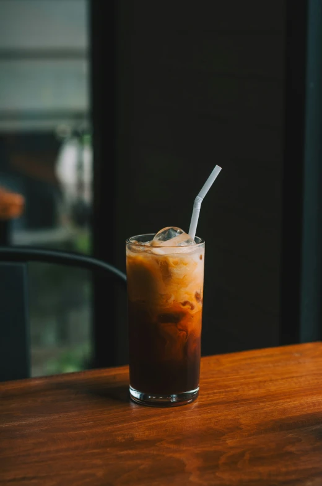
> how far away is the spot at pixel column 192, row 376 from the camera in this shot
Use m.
0.818 meters.
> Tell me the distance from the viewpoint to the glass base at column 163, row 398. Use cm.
80.8 centimeters.
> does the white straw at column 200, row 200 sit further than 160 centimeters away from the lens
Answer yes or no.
No.
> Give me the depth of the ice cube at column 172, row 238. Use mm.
825 millimeters.
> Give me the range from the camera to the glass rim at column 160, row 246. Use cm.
80.3 centimeters.
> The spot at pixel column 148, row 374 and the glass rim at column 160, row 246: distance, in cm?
10.9 centimeters.
